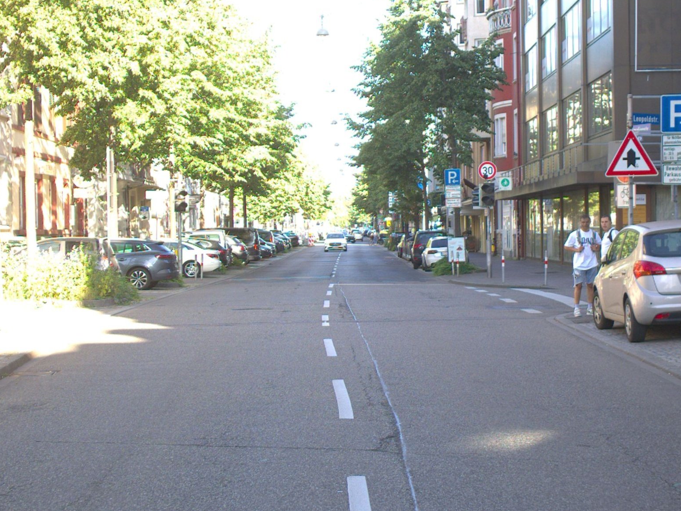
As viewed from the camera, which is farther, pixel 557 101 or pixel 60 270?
pixel 557 101

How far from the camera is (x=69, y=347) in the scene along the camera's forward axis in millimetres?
19906

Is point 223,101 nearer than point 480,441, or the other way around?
point 480,441

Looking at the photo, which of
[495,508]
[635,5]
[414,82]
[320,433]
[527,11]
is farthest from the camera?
[527,11]

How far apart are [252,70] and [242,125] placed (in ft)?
10.9

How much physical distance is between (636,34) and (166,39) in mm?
14145

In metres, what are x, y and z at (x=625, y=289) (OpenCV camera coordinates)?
(4.09, 0.48, 21.69)

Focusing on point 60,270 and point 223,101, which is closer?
point 60,270

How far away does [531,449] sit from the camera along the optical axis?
10.8m

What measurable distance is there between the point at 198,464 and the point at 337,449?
118 cm

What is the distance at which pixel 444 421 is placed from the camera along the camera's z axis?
40.0ft

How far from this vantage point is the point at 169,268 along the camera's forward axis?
42317mm

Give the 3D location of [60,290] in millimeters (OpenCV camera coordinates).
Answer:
(-5905, 726, 31806)

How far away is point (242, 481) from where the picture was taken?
9.31 meters

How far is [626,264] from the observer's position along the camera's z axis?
73.7 ft

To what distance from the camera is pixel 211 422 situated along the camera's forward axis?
475 inches

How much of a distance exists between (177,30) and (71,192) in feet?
67.4

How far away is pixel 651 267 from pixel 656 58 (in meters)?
26.4

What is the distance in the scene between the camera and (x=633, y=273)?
2103 centimetres

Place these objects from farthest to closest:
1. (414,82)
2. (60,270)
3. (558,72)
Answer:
(558,72) > (414,82) > (60,270)

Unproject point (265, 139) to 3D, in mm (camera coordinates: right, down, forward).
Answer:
(-3585, -5530, 72309)

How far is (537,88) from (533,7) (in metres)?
3.97

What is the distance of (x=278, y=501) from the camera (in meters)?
8.50
